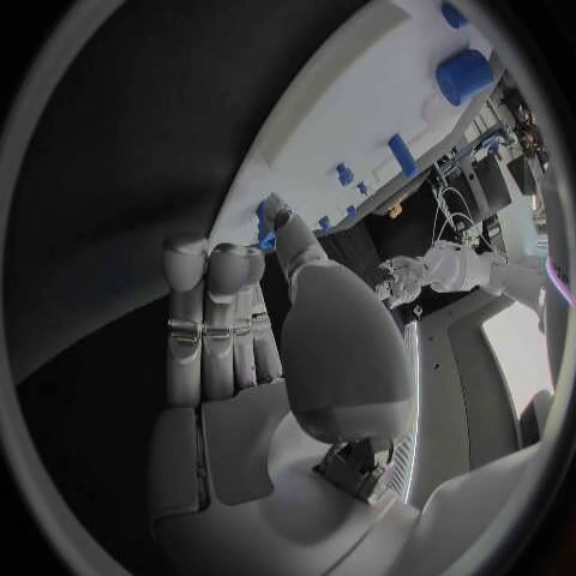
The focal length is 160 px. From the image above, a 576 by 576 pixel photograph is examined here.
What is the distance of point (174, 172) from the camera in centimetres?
7.2

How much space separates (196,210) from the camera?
111 mm

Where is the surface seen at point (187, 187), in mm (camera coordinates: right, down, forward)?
(-63, -53, 88)

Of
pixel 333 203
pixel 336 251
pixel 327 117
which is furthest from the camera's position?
pixel 336 251

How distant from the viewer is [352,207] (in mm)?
331

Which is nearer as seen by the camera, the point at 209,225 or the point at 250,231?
the point at 209,225

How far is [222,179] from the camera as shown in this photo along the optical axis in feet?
0.335

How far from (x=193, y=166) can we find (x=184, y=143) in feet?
0.053

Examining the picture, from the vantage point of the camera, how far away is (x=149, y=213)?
0.080 meters

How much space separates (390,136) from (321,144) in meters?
0.094

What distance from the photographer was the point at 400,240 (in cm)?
229.2

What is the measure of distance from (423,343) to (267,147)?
9.878 feet

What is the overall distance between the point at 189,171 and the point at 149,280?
0.111 metres

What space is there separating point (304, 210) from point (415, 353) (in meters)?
2.837

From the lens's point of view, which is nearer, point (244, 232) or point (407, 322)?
point (244, 232)

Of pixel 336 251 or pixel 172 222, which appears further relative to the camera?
pixel 336 251

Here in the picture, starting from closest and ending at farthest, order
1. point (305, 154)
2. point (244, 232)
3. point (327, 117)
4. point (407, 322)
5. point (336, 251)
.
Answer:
1. point (327, 117)
2. point (305, 154)
3. point (244, 232)
4. point (336, 251)
5. point (407, 322)

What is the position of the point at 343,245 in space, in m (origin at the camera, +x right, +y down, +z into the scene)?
(0.624, -0.353, 1.585)

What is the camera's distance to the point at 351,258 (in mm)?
1615

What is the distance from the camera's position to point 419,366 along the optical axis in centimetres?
174.5

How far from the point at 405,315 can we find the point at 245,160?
3.465 m

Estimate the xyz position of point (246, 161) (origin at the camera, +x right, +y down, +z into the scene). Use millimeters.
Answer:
(-25, -68, 95)

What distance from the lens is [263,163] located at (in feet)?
0.331
